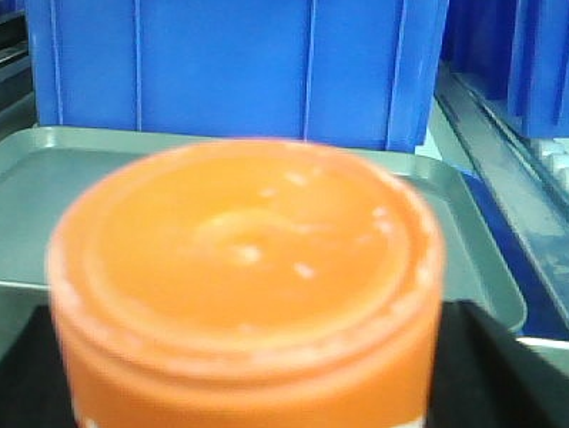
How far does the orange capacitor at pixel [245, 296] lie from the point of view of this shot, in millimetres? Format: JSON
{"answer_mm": 77}
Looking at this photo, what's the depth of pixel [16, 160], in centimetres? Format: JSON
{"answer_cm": 53.9}
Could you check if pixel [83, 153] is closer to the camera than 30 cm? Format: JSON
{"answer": false}
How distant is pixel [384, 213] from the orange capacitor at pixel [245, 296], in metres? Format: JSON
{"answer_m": 0.023}
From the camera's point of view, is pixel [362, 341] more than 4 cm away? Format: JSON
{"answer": true}
